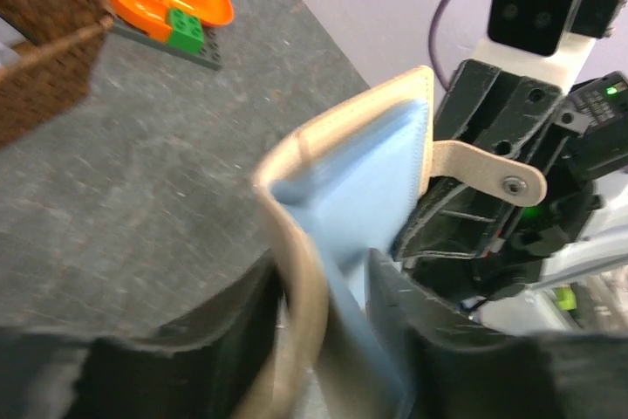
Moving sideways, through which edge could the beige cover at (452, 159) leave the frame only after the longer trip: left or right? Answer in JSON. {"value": "left"}
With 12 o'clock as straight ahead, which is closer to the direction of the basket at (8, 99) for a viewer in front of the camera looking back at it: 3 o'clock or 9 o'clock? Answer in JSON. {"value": "3 o'clock"}
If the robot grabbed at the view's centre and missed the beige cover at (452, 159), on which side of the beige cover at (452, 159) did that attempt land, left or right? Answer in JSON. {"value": "left"}
